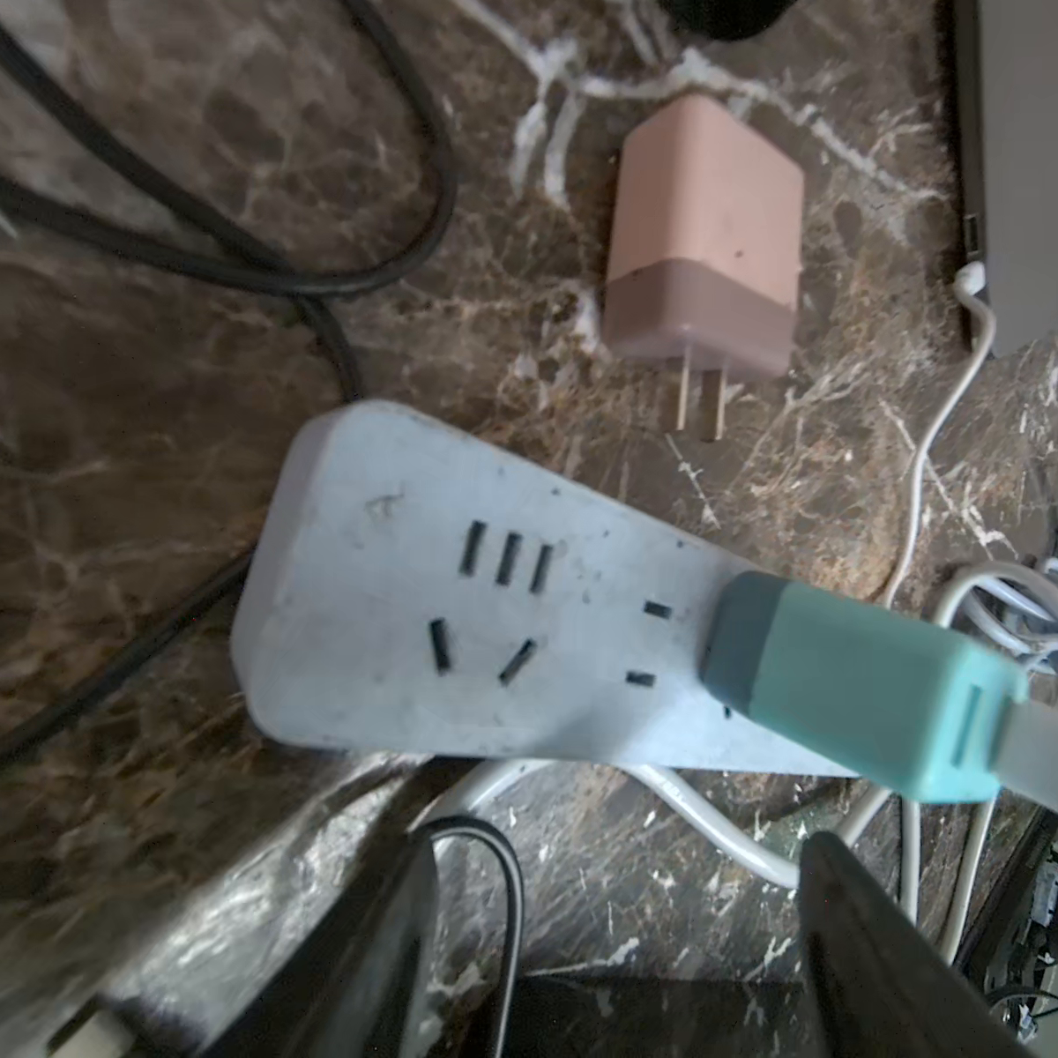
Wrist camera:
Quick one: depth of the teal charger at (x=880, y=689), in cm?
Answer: 9cm
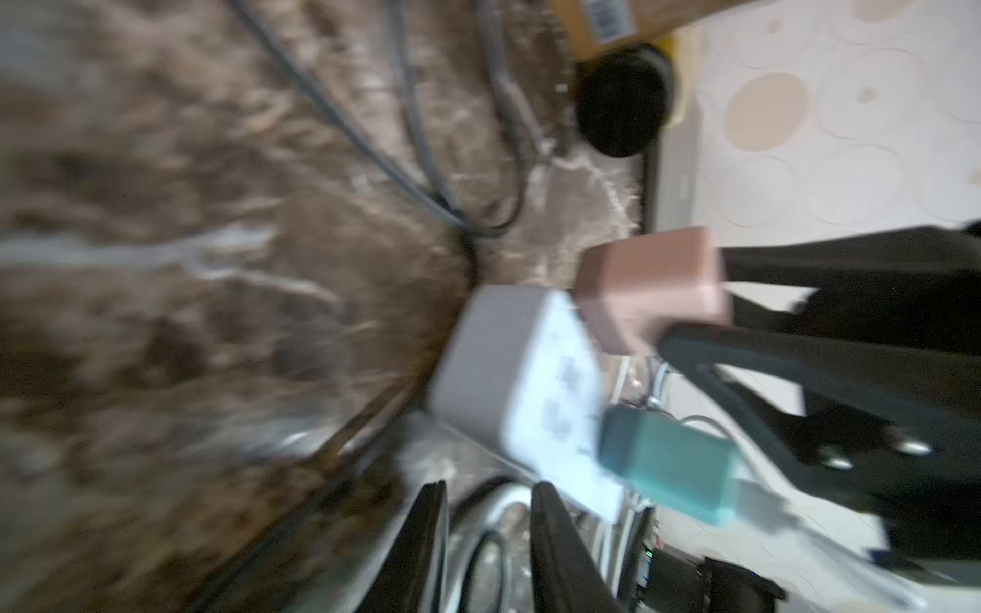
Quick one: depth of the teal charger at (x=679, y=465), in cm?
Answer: 12cm
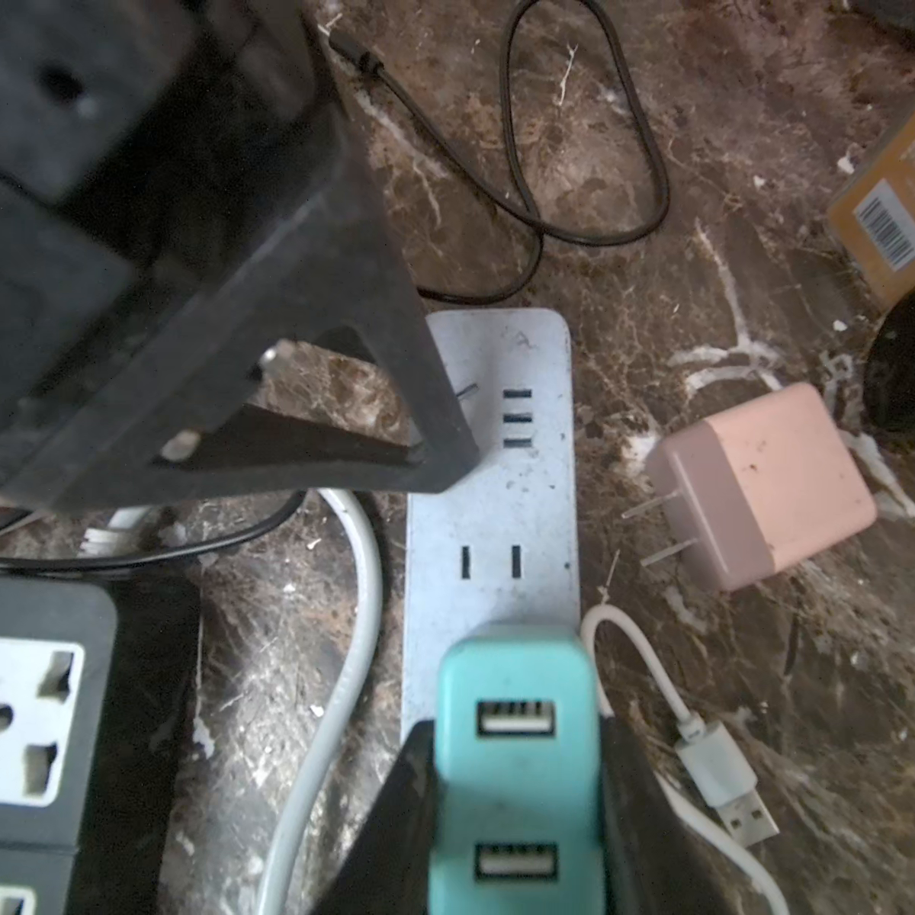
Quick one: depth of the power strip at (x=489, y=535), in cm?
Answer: 13cm
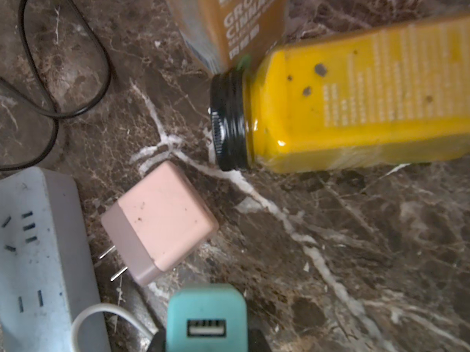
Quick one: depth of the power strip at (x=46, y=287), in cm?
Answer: 13cm
